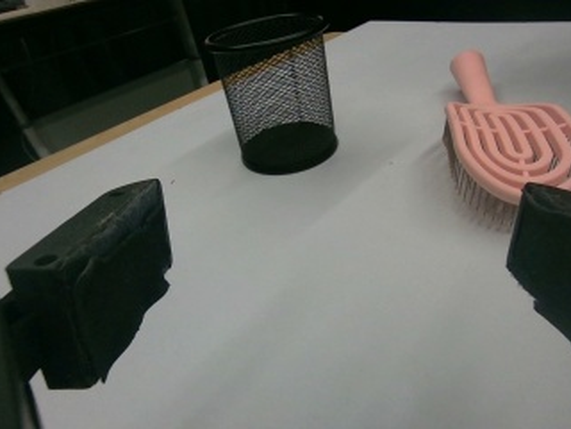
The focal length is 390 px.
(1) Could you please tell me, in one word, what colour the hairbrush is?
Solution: Pink
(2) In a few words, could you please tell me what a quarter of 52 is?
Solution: It is thirteen.
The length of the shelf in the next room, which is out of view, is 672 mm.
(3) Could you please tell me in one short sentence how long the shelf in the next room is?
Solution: The shelf in the next room is 672 mm long.
(4) Please report the distance between the lens and the spot at [266, 311]. Use centimeters. Tell me briefly.
Solution: Approximately 20 cm.
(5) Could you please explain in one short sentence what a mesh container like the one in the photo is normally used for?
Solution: It is normally used for holding pens, pencils and other small desk items.
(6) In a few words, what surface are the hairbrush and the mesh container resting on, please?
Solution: A white tabletop
